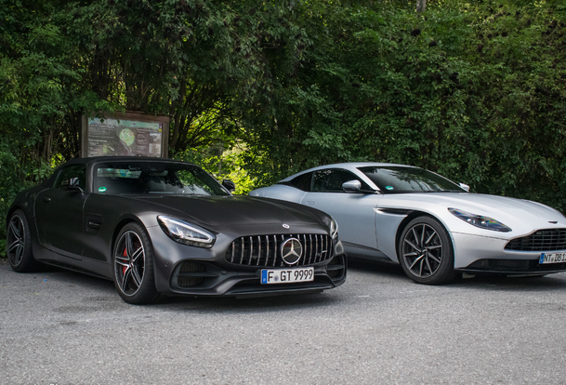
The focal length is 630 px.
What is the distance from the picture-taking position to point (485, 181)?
1366cm

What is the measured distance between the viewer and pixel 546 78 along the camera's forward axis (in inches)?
515

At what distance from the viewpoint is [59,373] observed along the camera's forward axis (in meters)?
3.50

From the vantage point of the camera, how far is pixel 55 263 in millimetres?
6674

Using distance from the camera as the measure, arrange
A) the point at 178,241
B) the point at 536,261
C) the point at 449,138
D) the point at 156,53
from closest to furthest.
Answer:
the point at 178,241
the point at 536,261
the point at 156,53
the point at 449,138

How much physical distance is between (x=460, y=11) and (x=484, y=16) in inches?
31.0

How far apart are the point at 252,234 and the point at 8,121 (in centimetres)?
462

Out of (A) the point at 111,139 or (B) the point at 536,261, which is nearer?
(B) the point at 536,261

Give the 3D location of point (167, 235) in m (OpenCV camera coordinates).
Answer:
(-0.94, 0.35, 5.15)

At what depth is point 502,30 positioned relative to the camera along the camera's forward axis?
539 inches

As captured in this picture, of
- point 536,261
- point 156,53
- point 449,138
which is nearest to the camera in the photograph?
point 536,261

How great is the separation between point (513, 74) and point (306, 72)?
4314 mm

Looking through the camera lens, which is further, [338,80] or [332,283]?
[338,80]

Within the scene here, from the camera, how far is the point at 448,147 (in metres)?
12.5

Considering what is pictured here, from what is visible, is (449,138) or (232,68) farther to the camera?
(449,138)

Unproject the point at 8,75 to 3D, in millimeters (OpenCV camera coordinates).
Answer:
(-3463, -1473, 7949)

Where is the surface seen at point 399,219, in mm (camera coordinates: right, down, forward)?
(1320, 301, 7171)

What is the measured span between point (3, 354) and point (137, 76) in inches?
277

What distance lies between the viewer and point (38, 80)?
27.2 ft

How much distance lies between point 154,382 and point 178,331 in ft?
3.70

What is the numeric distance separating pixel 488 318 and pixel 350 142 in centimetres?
799

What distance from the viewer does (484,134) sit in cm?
1298

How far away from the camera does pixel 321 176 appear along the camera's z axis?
28.4 ft
